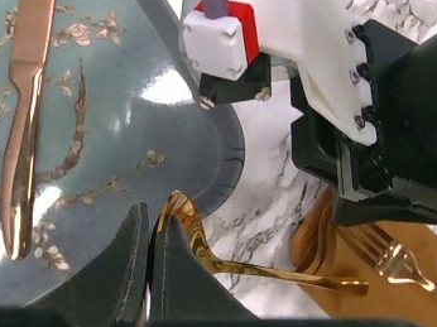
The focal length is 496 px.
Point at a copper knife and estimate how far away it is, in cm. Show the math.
Location: (31, 71)
Edges: (9, 74), (44, 78)
Apparent span = √((44 − 9)² + (78 − 74)²) = 35 px
Physical span ≈ 1.9 cm
Distance = focal length × physical span / apparent span = 496 × 1.9 / 35 = 26.9 cm
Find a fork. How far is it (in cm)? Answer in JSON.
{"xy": [398, 263], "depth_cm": 30.8}
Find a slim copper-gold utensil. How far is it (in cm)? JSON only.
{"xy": [278, 271], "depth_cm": 30.3}
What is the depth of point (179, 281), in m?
0.090
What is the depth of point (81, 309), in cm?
7.7
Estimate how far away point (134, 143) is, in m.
0.296
